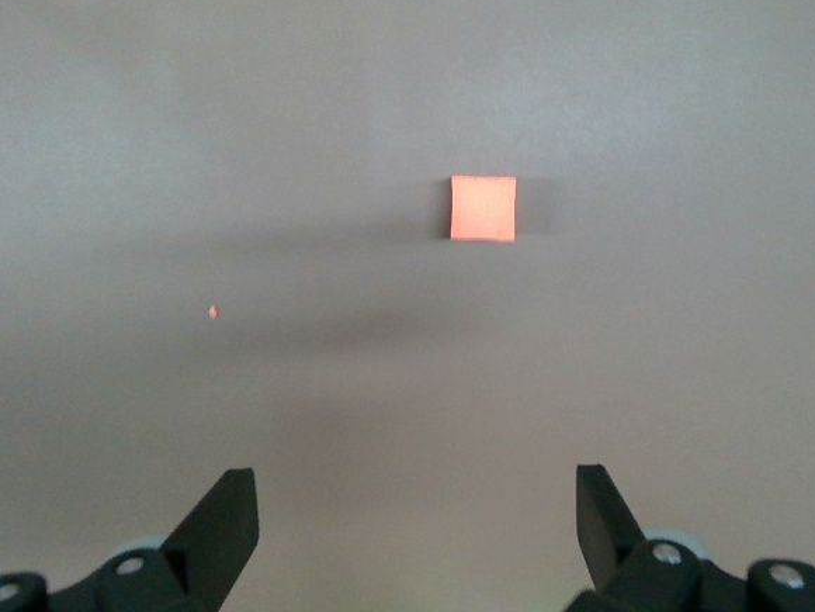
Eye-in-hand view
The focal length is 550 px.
Sideways and up-down adjustment to point the claw at the orange block at (484, 208)? [inches] 2 right / 3 up
Guess how far the orange block at (484, 208) is from the lens. [inches] Just the number. 21
